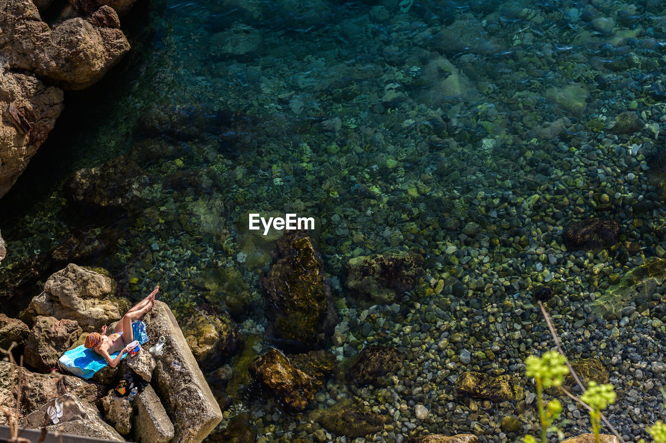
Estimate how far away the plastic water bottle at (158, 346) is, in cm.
787.1
